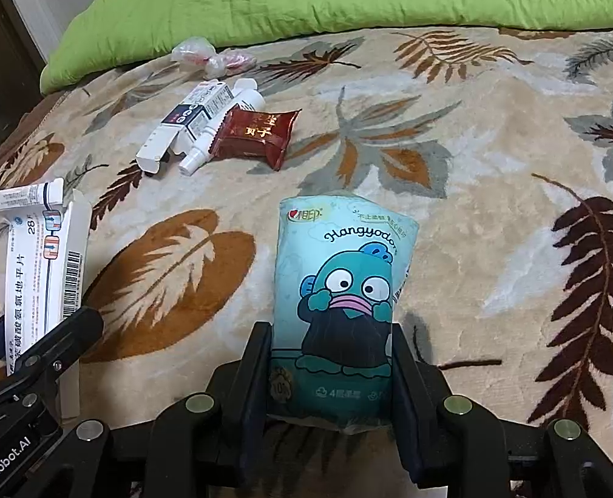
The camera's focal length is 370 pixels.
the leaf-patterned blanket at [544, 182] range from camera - 20.8 centimetres.
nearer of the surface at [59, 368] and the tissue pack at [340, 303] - The tissue pack at [340, 303].
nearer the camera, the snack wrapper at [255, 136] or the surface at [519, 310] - The surface at [519, 310].
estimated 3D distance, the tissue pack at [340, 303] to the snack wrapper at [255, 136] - 20.7 centimetres.
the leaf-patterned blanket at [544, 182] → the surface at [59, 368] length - 29.4 centimetres.
